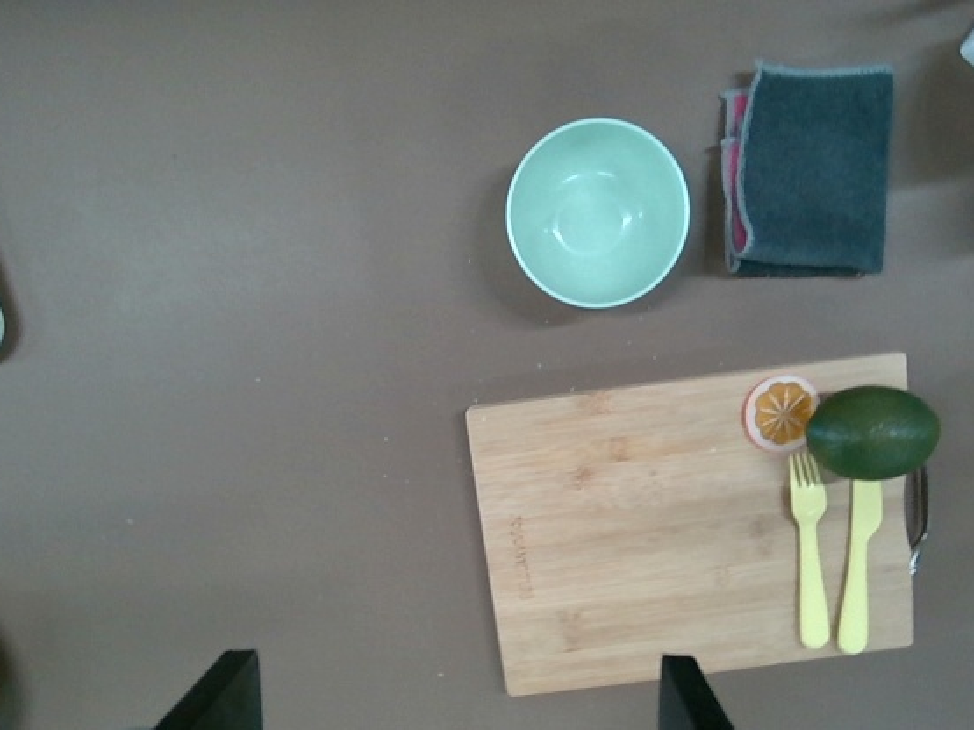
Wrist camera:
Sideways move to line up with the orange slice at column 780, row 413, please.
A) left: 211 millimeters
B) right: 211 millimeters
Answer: B
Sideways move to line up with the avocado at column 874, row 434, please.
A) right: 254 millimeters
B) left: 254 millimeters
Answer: A
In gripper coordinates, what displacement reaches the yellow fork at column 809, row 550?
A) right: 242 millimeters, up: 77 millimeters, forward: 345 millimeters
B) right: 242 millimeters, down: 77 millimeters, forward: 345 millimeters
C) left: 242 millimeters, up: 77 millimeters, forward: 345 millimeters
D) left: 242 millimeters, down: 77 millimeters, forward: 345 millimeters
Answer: B
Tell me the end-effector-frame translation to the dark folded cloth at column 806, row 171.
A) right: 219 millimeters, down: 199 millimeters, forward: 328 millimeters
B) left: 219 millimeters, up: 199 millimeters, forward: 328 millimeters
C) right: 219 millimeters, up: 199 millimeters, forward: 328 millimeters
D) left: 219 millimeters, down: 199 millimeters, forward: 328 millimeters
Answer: C
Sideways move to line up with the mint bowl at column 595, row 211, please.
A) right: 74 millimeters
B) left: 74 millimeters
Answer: A
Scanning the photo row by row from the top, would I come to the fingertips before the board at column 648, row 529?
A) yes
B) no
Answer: B
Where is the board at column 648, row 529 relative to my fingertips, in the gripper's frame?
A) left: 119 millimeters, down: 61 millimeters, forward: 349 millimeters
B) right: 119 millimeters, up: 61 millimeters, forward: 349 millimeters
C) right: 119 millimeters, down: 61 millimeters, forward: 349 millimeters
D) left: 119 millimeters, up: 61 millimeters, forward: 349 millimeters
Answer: C
